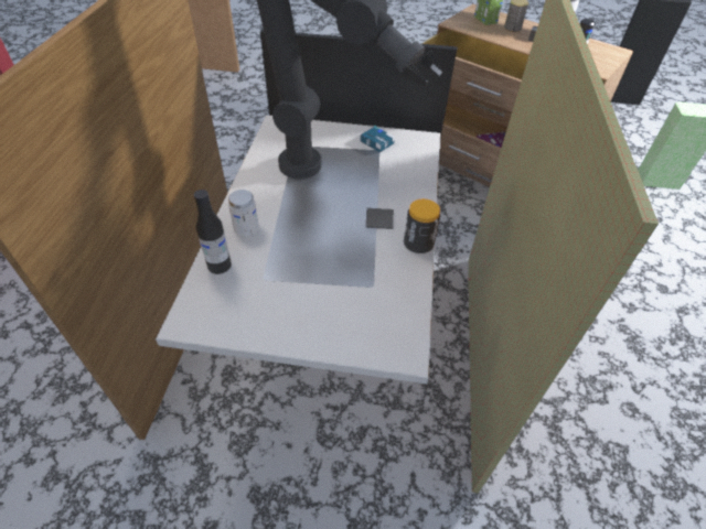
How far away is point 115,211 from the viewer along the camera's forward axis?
1.227m

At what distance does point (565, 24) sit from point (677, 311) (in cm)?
136.8

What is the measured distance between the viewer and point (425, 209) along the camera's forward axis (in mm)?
1207

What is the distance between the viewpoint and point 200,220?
1100mm

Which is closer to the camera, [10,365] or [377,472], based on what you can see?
[377,472]

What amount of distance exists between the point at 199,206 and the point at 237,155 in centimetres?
156.6

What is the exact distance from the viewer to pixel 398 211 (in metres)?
1.390

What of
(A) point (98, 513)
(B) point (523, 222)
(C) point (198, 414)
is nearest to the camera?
(B) point (523, 222)

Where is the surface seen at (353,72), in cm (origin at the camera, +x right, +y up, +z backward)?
(0.2, 63.1, -161.3)

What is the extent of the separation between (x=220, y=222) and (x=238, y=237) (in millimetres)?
177

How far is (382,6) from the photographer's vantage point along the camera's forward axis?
1.184 meters

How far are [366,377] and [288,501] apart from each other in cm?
47.3

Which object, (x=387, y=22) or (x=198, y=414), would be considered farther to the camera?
(x=198, y=414)

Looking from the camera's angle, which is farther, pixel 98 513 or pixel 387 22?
pixel 98 513

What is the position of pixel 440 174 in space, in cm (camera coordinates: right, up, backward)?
(44.4, 45.6, -249.4)

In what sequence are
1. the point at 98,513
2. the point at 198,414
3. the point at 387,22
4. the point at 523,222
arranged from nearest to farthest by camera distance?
the point at 387,22, the point at 523,222, the point at 98,513, the point at 198,414

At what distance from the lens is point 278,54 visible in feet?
4.015

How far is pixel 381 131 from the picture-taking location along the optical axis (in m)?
1.604

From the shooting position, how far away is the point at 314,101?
4.476 ft

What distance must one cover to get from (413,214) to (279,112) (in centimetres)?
46.7

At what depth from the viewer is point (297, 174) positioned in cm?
145.5

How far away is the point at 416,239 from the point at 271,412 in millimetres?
793

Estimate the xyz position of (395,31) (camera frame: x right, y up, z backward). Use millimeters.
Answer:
(101, 556, -1173)
